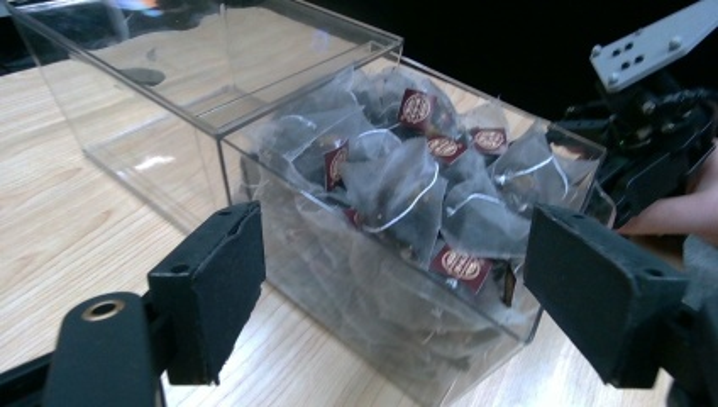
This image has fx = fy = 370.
Prompt: which one is more distant point (370, 304) or point (188, 97)
Response: point (188, 97)

Prompt: How much distance lies between the tea bags located at (397, 170) and point (188, 97), point to point in centimetres?
Response: 27.9 cm

Prompt: Has the tea bags located at (397, 170) got more than 25 cm of space between it and the camera?
Response: no

Prompt: how far apart point (156, 85) and point (625, 124)
I need it in centimetres.
Response: 36.2 cm

Prompt: What's the camera's distance to point (246, 282) in centimetres?
Response: 8.9 cm

Prompt: Which is farther out, point (156, 85) or point (625, 124)?
Response: point (156, 85)

Prompt: How far off is point (359, 95) from whoever took this picture in centimetres?
Response: 20.7 cm

